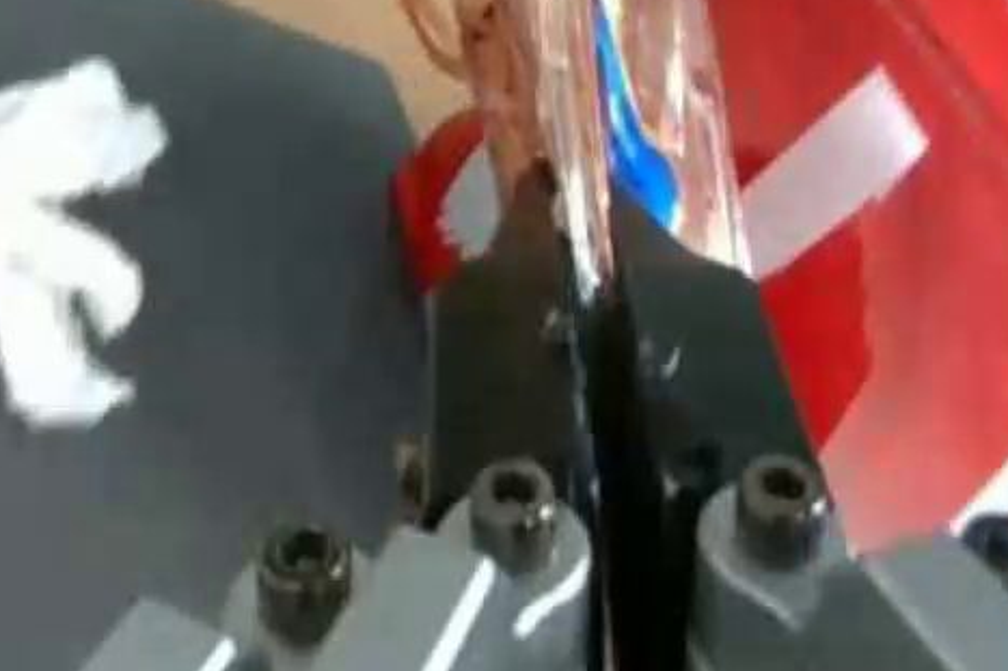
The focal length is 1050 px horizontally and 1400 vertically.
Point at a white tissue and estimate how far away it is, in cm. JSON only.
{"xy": [42, 143], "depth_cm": 38.0}
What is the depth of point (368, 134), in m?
0.597
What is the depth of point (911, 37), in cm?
30.6
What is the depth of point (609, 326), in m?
0.126
